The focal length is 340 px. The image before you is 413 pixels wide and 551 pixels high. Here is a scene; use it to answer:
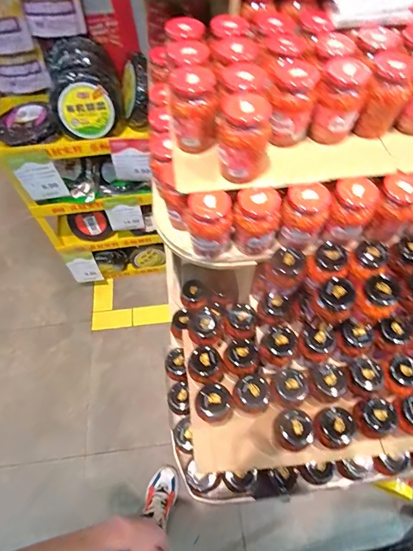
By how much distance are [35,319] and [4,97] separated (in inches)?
41.65

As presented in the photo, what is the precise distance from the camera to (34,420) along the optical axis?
58.25 inches

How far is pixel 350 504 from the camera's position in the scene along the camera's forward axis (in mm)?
1273

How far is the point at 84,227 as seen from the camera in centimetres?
150.7

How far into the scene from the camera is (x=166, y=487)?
127.6cm

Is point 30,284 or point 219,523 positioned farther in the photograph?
point 30,284

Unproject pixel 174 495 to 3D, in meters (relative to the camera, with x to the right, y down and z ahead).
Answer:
(-0.119, 0.831, 1.281)

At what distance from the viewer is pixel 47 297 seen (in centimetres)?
179.5

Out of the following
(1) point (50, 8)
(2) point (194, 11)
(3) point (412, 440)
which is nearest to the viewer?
(3) point (412, 440)

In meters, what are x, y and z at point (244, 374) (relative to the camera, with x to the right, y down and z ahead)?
(0.072, 0.188, 0.642)

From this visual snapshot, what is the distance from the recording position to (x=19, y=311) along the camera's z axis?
1.775m

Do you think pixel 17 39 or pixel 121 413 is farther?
pixel 121 413

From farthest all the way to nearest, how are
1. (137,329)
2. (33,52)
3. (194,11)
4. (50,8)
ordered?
(137,329) → (33,52) → (50,8) → (194,11)

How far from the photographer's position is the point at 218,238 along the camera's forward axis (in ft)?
1.971

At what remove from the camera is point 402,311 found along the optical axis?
2.045ft

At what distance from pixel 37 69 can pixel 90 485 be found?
1548mm

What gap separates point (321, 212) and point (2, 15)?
109.2 centimetres

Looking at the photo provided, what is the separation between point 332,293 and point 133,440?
3.959 ft

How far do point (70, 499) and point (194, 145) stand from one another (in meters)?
1.441

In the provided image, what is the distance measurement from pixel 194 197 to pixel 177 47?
25.9 cm

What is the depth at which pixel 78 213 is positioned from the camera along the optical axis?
1.440 meters

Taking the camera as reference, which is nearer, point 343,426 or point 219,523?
point 343,426

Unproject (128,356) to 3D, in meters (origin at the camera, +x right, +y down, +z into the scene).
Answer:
(-0.371, 0.382, 1.606)
